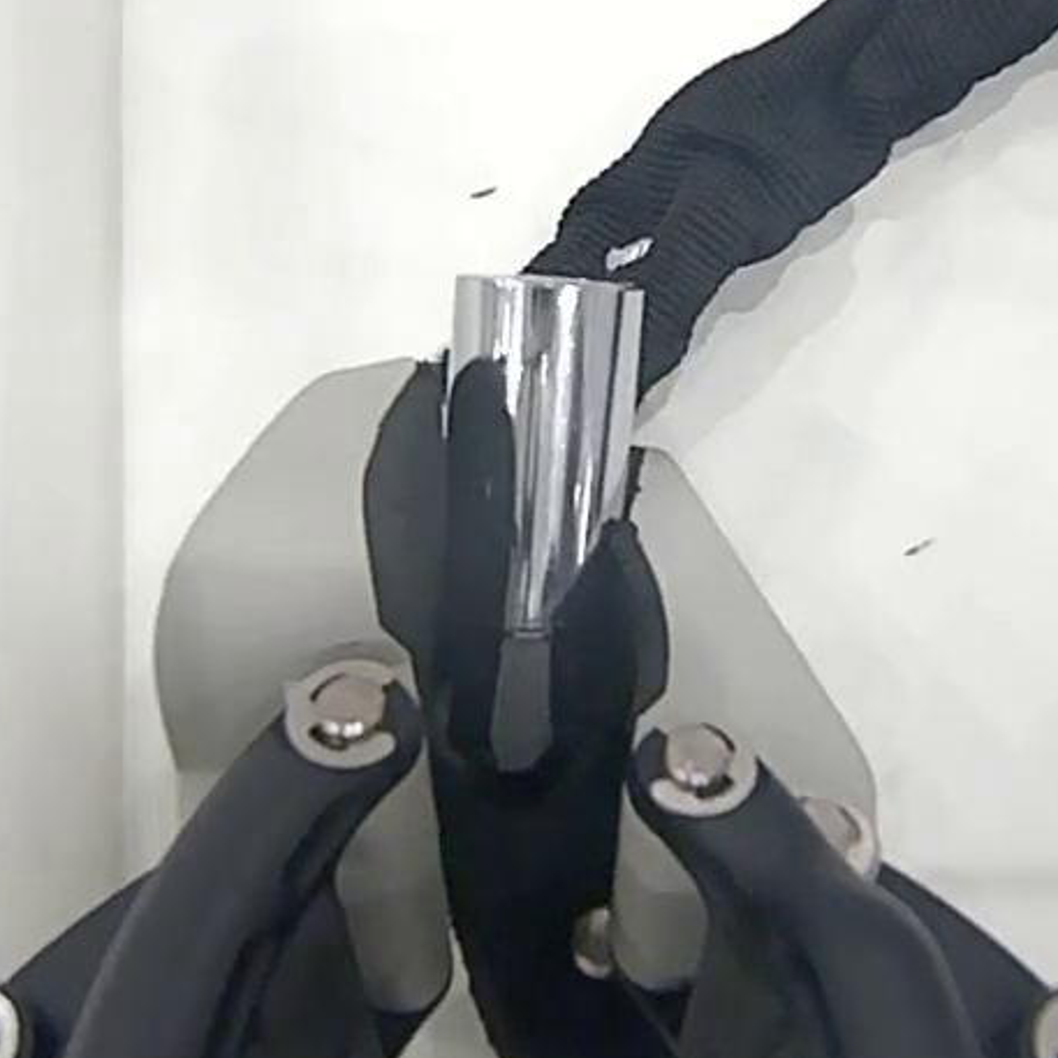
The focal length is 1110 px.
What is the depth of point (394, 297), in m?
0.154
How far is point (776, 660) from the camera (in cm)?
9.9
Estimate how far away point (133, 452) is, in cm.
15.0
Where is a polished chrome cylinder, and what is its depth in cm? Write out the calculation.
Position in the image: (559, 339)
Endpoints: (522, 632), (551, 277)
Apparent size = √((551 − 522)² + (632 − 277)²) = 356 px
Physical size ≈ 3.5 cm
Depth = focal length × physical size / apparent size = 1110 × 3.5 / 356 = 10.9 cm
